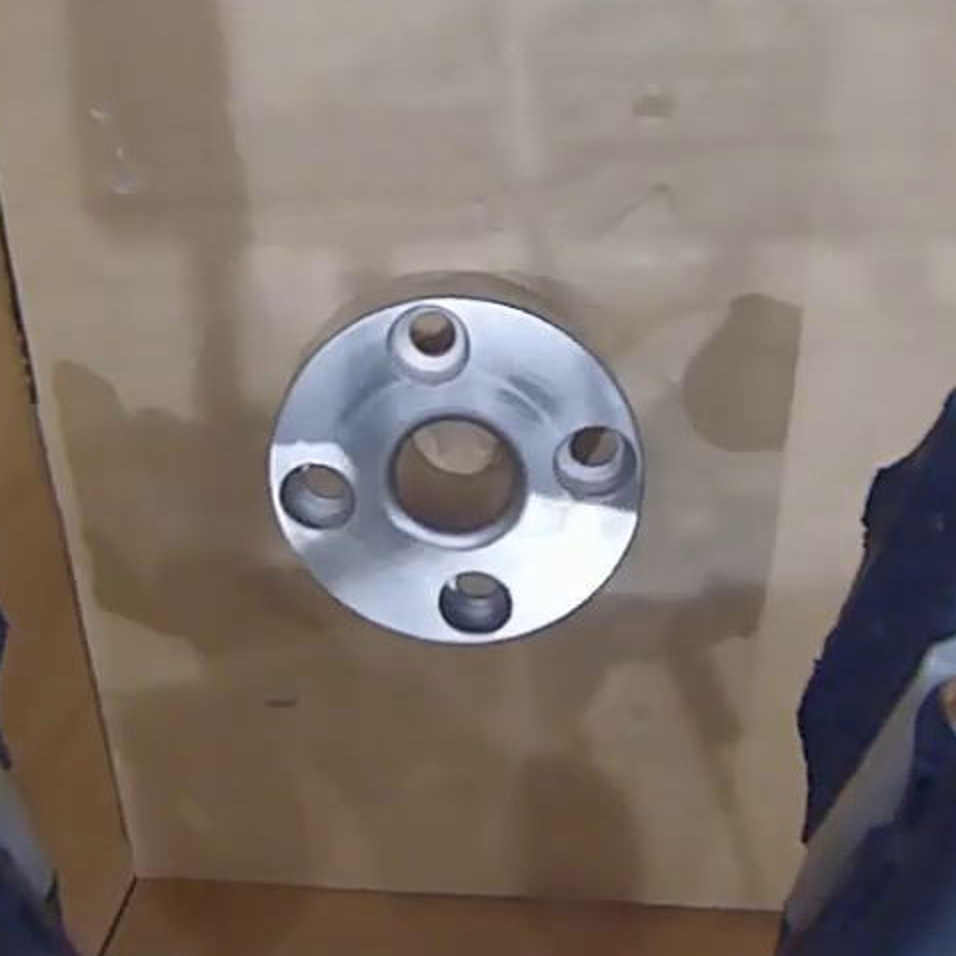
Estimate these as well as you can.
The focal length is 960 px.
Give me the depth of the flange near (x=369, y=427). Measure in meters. Maybe 0.143m.
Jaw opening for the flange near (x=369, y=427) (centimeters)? Roughly 5.7cm.
